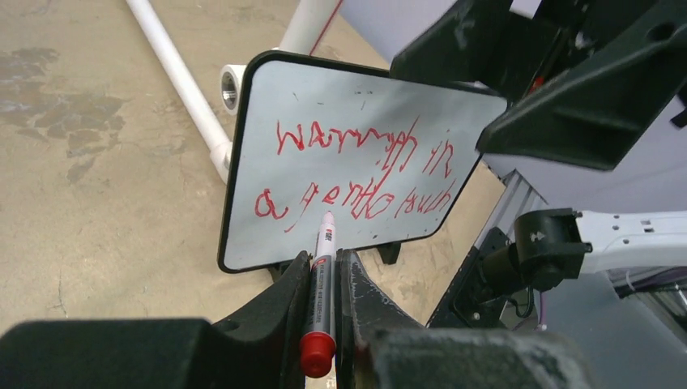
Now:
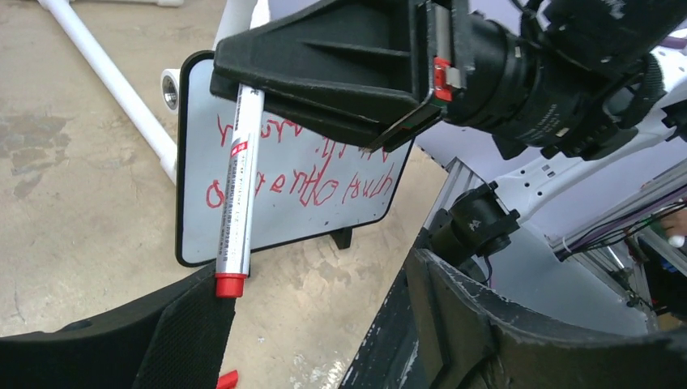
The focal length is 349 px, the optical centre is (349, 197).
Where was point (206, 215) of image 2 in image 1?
[252, 224]
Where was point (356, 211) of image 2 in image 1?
[407, 226]
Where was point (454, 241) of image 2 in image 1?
[508, 268]
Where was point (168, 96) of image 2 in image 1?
[227, 94]
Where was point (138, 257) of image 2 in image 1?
[179, 255]
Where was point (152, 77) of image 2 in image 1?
[209, 60]
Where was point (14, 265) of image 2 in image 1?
[61, 253]
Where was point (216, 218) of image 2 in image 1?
[263, 227]
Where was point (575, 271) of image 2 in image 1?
[636, 311]
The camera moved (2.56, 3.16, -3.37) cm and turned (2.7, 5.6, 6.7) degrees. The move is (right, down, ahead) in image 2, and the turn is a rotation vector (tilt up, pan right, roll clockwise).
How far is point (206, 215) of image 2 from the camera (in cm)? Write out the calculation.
Match in image 1: (252, 224)
Lens distortion: small
With the camera's turn undone = (252, 224) rotated by (-2.7, -5.6, -6.7) degrees = (219, 255)
Parallax in y = 255 − 215 = 40 px
Pixels from centre = 255 − 197 = 58 px
Depth = (focal length × move down − pixels from centre × move ahead) / parallax = (349 × 3.16 − 58 × (-3.37)) / 40 = (1102.84 − (-195.46)) / 40 = 1298.3 / 40 = 32.5 cm
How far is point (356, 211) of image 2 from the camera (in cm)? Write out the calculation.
Match in image 1: (407, 226)
Lens distortion: small
With the camera's turn undone = (407, 226) rotated by (-2.7, -5.6, -6.7) degrees = (377, 237)
Parallax in y = 237 − 211 = 26 px
Pixels from centre = 237 − 197 = 40 px
Depth = (focal length × move down − pixels from centre × move ahead) / parallax = (349 × 3.16 − 40 × (-3.37)) / 26 = (1102.84 − (-134.8)) / 26 = 1237.64 / 26 = 47.6 cm
